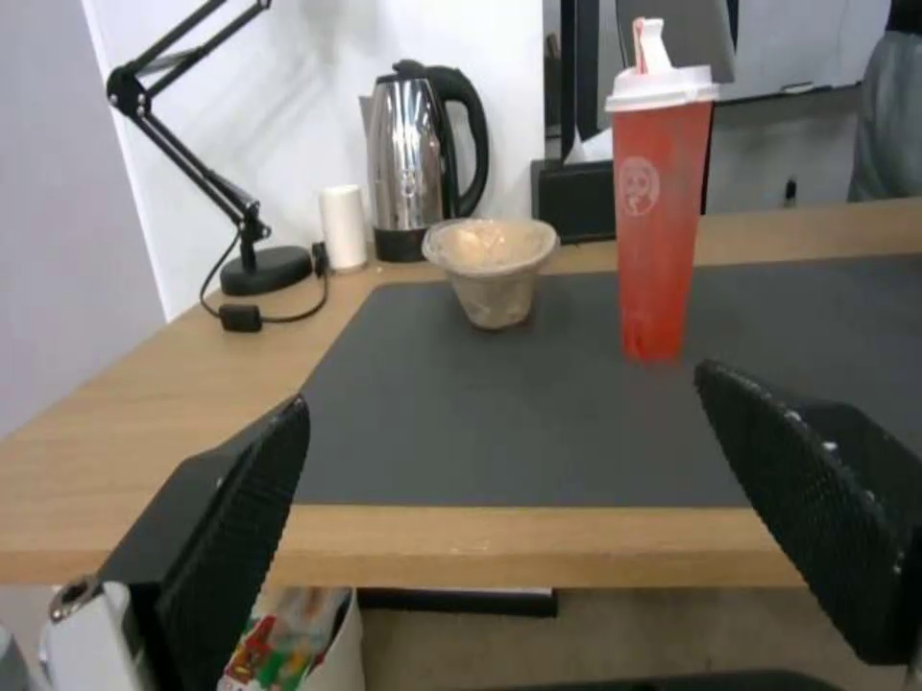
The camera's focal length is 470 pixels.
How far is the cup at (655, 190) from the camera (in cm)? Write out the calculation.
Physical size ≈ 6.8 cm
Edges: (615, 185), (701, 196)
Apparent size = √((701 − 615)² + (196 − 185)²) = 87 px
Distance = focal length × physical size ÷ apparent size = 470 × 6.8 ÷ 87 = 36.7 cm
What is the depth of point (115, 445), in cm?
41.2
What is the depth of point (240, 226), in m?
0.756
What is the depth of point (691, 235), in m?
0.397
